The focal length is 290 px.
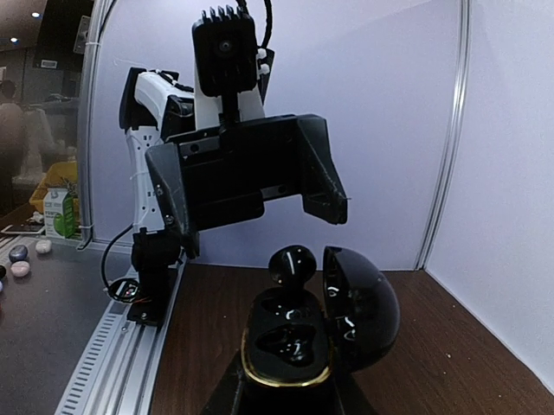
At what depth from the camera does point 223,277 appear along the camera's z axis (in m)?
0.67

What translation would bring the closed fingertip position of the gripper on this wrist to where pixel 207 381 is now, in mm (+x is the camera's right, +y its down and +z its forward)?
(-110, 205, 278)

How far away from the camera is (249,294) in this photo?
61.6cm

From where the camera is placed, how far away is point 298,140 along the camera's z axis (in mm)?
188

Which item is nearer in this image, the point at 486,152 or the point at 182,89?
the point at 182,89

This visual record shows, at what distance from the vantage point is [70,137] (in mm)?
789

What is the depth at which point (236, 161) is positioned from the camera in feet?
0.64

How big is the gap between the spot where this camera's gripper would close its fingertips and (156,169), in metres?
0.12

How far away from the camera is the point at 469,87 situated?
2.279 ft

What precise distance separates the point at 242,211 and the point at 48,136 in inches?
38.79

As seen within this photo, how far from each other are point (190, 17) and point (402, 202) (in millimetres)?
755

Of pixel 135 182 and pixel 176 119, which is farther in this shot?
pixel 135 182

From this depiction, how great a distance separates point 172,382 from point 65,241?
553 mm

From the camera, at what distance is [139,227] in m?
0.47

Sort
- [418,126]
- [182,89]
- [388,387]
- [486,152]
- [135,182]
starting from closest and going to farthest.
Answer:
[182,89], [388,387], [135,182], [486,152], [418,126]

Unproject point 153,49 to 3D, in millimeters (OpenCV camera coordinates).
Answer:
(-301, -369, 583)

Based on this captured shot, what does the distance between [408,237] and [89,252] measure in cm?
91.1

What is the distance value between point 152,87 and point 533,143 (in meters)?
0.78

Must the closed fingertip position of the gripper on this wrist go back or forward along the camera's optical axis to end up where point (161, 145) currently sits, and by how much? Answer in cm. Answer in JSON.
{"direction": "forward", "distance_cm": 7.5}

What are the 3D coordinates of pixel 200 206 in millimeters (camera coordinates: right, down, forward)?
(-55, 0, 197)

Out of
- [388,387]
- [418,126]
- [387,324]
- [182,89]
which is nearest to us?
[387,324]

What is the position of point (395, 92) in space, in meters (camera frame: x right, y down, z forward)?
(0.305, -0.304, 0.706)

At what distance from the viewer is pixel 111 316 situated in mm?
449

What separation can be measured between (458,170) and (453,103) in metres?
0.20

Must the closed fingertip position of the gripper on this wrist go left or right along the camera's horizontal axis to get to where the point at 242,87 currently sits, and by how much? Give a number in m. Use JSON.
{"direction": "left", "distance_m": 0.026}

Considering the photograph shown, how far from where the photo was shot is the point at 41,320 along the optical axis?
1.237ft

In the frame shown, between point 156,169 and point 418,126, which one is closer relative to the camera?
point 156,169
